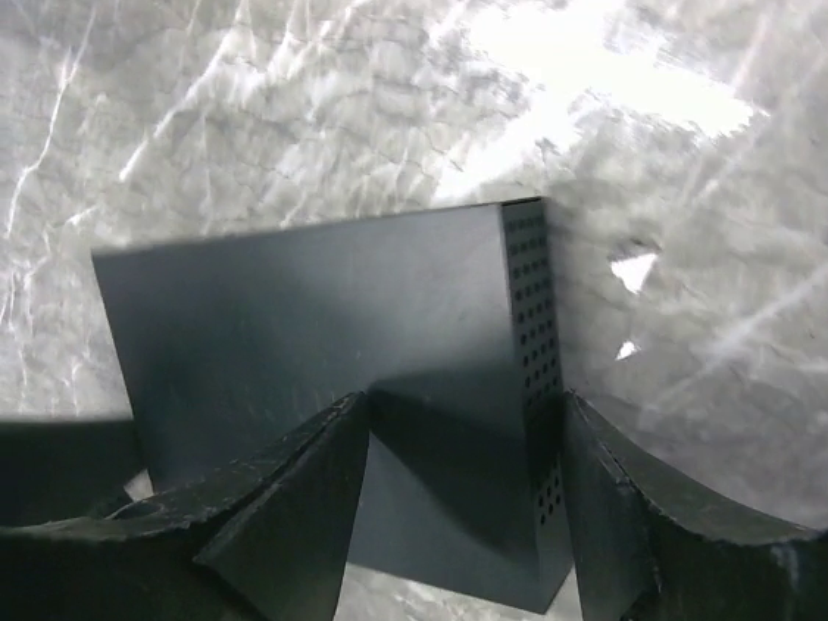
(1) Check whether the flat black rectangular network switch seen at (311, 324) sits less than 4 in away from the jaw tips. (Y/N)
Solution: Y
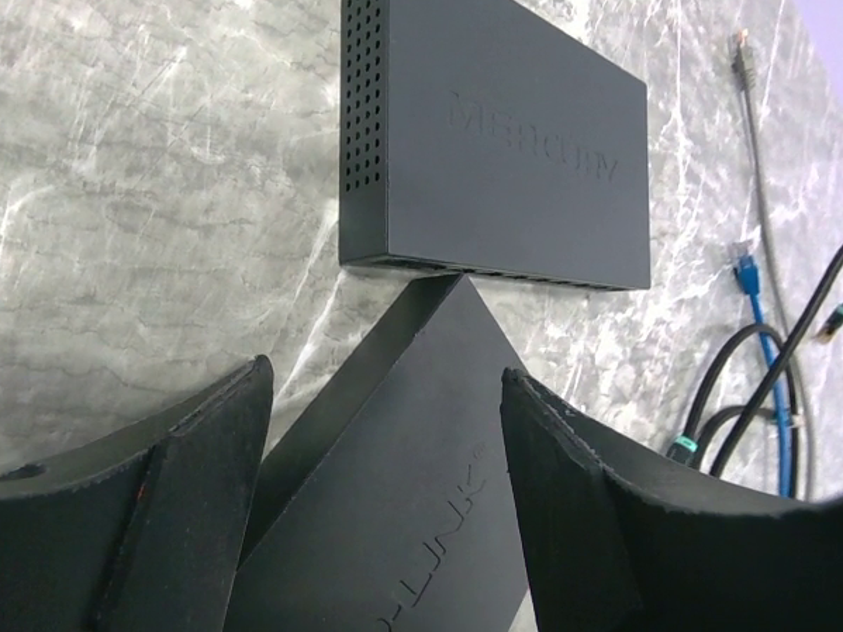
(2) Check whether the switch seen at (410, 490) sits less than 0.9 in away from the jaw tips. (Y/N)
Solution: N
